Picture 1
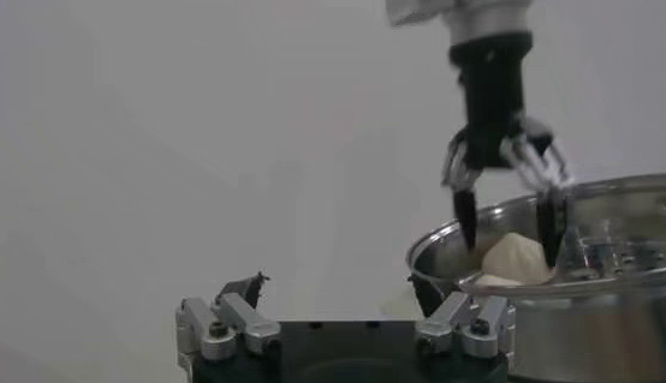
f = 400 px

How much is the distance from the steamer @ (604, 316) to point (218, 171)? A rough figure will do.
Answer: Roughly 513 millimetres.
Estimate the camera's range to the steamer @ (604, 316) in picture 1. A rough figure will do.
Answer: About 268 millimetres.
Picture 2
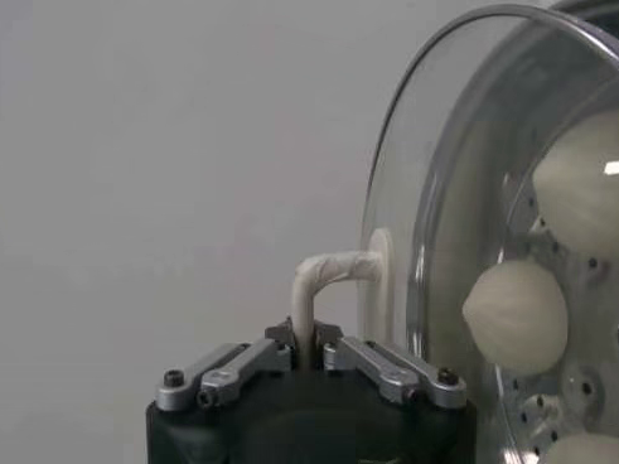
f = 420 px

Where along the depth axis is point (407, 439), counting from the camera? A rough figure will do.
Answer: Around 132 millimetres.
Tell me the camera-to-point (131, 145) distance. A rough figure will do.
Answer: Somewhere near 468 millimetres.
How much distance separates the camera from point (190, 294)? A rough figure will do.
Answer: About 487 millimetres.
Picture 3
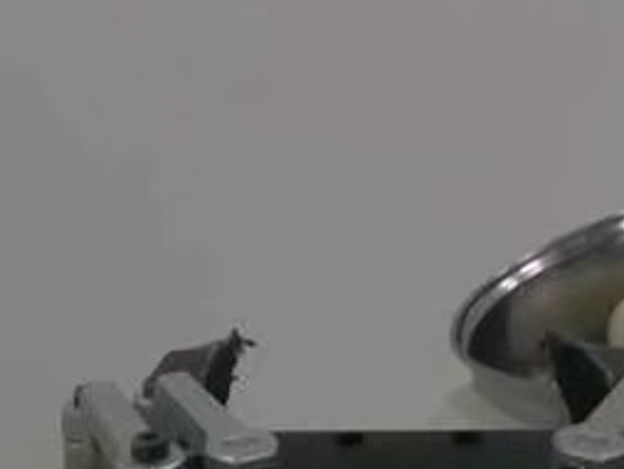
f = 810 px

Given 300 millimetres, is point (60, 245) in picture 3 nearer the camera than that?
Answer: No
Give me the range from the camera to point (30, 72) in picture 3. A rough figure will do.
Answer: Point (30, 72) in picture 3 sits about 614 millimetres away.
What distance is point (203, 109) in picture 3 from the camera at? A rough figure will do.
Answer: Depth: 631 millimetres.
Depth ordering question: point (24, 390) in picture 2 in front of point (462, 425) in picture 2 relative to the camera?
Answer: No
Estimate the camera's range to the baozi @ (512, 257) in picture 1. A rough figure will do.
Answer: 425 millimetres.
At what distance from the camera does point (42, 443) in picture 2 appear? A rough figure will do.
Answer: Close to 476 millimetres.
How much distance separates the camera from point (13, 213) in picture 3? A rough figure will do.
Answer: Somewhere near 628 millimetres.
